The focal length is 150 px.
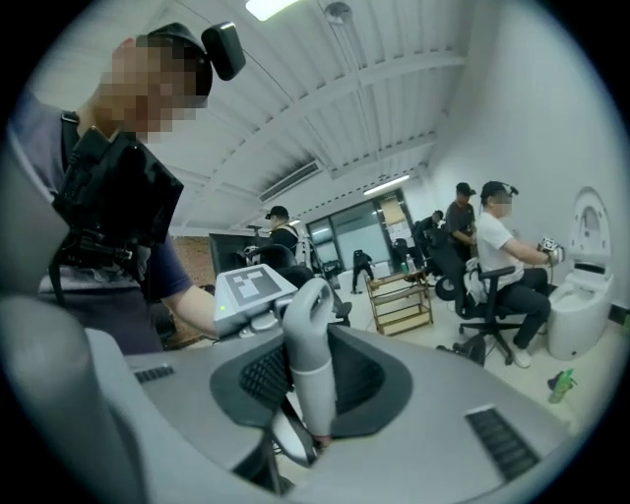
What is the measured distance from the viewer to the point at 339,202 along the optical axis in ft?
15.63

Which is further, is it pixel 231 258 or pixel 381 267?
pixel 381 267

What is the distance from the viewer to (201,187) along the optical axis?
232.5cm

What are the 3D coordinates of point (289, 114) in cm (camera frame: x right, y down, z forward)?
(-27.9, -163.1, 141.2)

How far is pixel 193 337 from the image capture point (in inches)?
97.99

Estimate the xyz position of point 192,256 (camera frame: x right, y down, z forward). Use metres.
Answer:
(-3.033, 0.170, 3.129)

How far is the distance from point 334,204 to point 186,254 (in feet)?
14.92

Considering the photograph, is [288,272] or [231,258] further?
[231,258]

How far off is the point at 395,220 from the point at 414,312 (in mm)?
3160

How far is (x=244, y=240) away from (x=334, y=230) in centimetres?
350.2

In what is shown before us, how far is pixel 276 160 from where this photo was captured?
2.37 meters

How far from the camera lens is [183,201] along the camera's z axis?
2.45 meters

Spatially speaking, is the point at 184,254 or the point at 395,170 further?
the point at 395,170

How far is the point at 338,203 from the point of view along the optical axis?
4.77 m

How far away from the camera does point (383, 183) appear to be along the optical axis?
3.33m

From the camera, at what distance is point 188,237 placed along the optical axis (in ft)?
10.32

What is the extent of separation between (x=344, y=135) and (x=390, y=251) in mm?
3532

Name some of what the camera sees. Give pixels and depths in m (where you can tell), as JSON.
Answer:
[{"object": "small green bottle", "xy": [562, 384]}, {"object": "grey grip", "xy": [307, 336], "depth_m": 0.069}]
